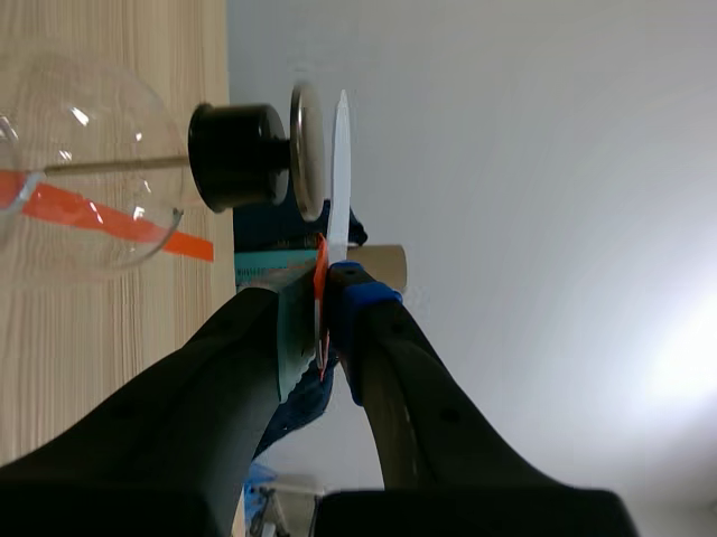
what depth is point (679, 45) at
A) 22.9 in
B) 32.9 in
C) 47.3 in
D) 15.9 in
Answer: B)
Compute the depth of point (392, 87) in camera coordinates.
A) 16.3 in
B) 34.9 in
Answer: B)
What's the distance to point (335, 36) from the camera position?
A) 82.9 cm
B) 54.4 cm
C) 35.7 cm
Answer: A)
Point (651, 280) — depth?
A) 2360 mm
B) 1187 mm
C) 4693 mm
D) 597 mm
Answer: B)
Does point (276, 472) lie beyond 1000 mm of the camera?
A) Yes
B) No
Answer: A)
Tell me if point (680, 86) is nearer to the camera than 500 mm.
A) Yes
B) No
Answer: B)
